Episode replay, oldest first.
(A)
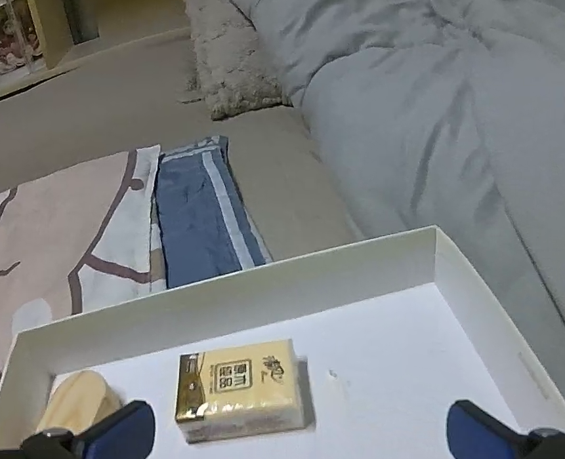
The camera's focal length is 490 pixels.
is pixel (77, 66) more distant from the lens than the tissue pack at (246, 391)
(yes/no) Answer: Yes
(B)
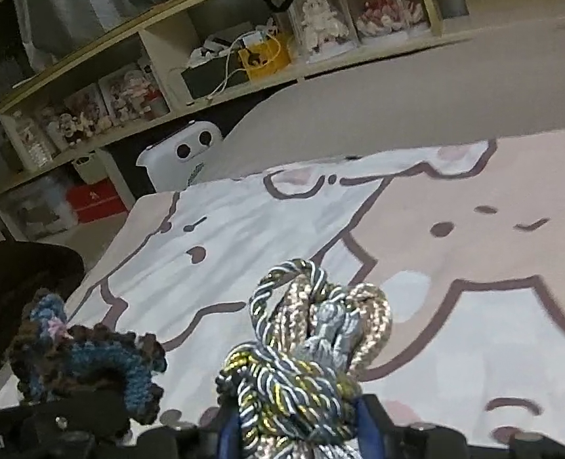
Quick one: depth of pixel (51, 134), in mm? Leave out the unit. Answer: 1582
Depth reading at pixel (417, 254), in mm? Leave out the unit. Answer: 426
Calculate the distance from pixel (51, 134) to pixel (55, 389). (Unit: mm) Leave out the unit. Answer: 1635
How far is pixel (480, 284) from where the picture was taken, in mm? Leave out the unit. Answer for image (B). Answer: 365
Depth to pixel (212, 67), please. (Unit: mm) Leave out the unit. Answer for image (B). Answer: 1258
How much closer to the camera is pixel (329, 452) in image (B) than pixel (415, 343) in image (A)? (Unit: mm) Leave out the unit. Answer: 197
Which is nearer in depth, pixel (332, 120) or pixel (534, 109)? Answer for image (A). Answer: pixel (534, 109)
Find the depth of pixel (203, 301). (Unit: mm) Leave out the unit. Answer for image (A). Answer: 328
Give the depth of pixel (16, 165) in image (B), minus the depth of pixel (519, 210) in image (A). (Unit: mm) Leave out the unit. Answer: 1399
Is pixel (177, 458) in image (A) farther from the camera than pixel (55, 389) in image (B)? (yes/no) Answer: Yes
